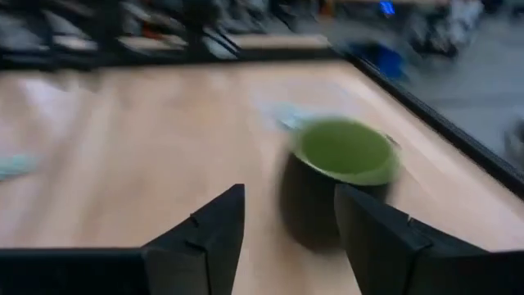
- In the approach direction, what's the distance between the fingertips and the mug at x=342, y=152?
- approximately 5.1 in
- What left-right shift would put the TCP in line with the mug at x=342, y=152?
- right 2.4 in
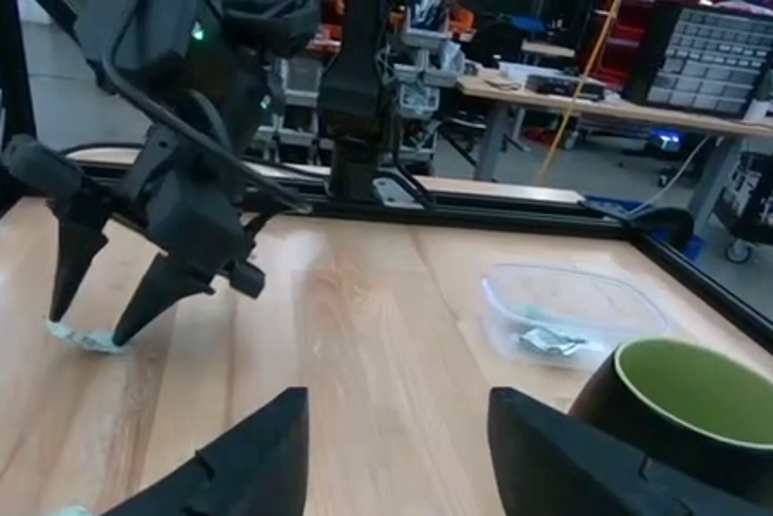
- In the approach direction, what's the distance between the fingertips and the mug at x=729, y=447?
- approximately 3.9 in
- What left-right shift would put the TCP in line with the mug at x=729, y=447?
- right 5.9 in
